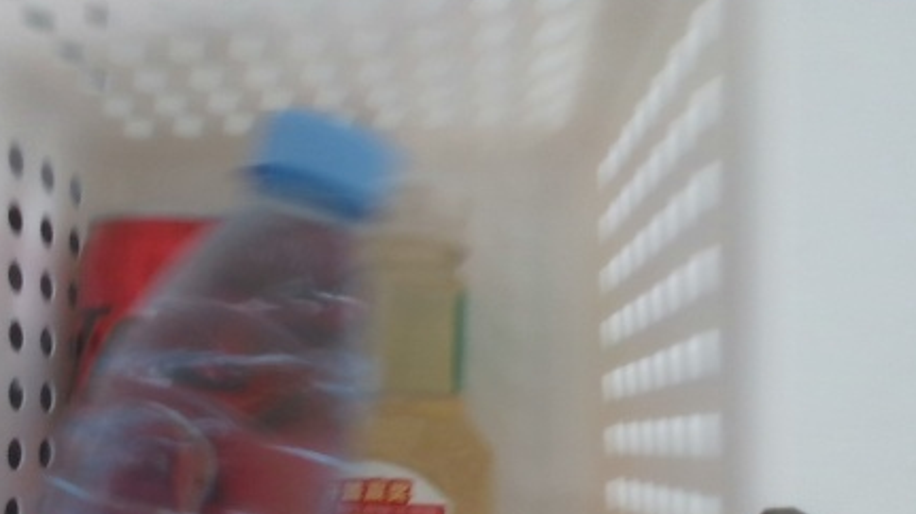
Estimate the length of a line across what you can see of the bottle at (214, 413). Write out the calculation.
True size: about 6.0 cm
Endpoints: (90, 377), (345, 453)
Size in the image = sqrt((345 - 90)^2 + (453 - 377)^2) = 266 px
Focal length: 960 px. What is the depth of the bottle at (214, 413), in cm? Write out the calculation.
Depth = focal length * true size / size in the image = 960 * 6.0 / 266 = 21.7 cm
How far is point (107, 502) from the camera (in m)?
0.198
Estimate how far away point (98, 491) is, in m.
0.200
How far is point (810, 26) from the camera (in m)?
0.312
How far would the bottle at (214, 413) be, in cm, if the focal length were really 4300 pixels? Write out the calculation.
Depth = focal length * true size / size in the image = 4300 * 6.0 / 266 = 97.0 cm
